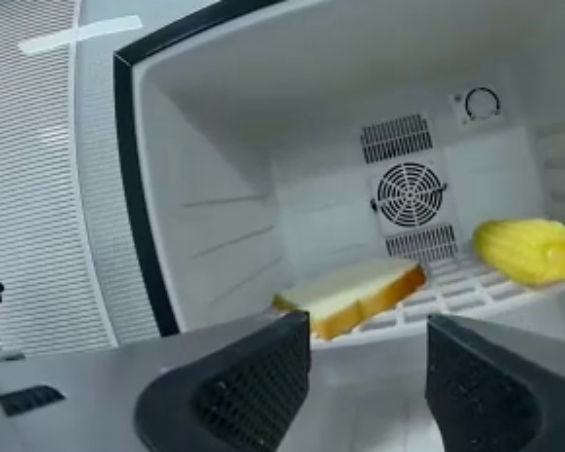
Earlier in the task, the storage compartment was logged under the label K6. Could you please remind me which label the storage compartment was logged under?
Label K6.

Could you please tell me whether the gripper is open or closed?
The gripper is open, with a clear gap between its two fingers.

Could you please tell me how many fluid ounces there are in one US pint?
There are 16 US fluid ounces in one US pint.

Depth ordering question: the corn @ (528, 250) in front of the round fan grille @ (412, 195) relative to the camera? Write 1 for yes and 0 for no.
1

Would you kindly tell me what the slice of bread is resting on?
The slice of bread is resting on a white wire-style rack with gaps in it.

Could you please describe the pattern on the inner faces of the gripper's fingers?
The inner faces of the fingers have a dark, grid-like mesh texture.

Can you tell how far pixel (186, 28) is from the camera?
About 18.6 cm from the camera.

